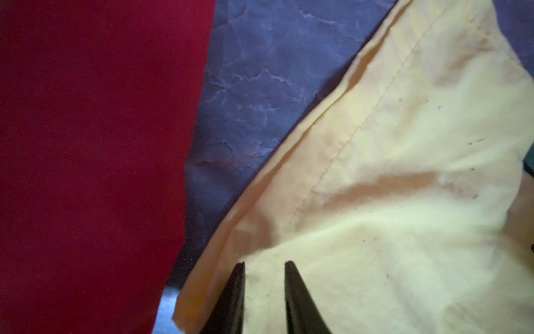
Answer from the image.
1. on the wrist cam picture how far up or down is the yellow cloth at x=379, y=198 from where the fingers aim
16 millimetres up
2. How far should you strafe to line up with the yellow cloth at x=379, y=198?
74 millimetres right
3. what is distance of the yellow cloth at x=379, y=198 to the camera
approx. 120 millimetres
